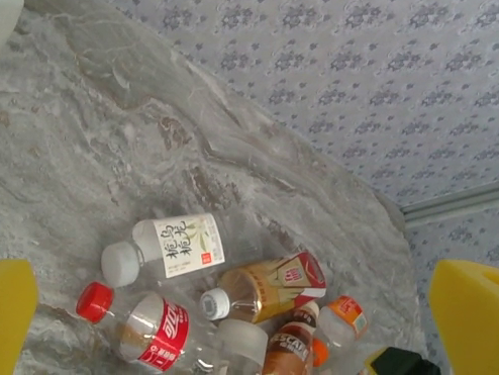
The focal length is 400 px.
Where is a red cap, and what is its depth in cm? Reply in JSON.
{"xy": [96, 298], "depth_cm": 33.3}
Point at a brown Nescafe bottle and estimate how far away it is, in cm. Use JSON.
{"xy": [289, 345], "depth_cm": 46.1}
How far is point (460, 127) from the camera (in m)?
0.725
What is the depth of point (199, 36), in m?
0.597
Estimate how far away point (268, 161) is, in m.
0.655
